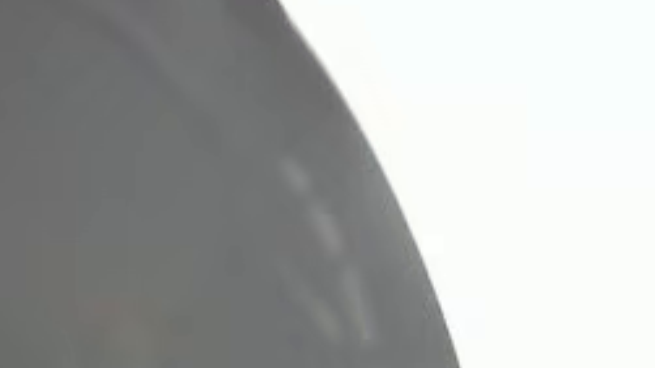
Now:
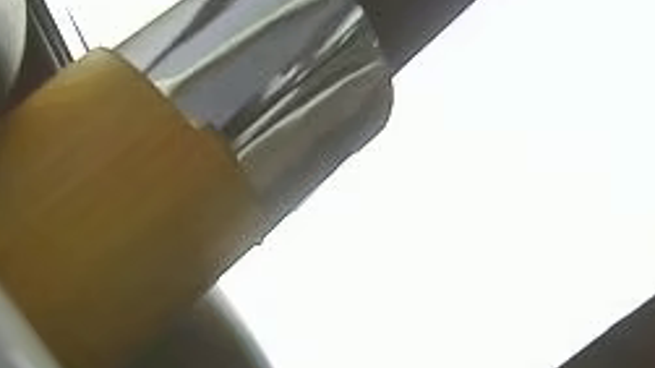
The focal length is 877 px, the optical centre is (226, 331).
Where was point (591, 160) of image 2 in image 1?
out of view
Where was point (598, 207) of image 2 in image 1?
out of view
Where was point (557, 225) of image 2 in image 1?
out of view
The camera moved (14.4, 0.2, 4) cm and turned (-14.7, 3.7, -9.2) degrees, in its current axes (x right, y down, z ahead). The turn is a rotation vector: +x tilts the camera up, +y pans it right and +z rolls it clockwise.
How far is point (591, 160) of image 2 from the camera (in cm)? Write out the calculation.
In image 1: out of view, so can't triangulate
Estimated depth ≈ 50.1 cm
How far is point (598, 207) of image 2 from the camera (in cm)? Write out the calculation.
In image 1: out of view, so can't triangulate
Estimated depth ≈ 53.3 cm
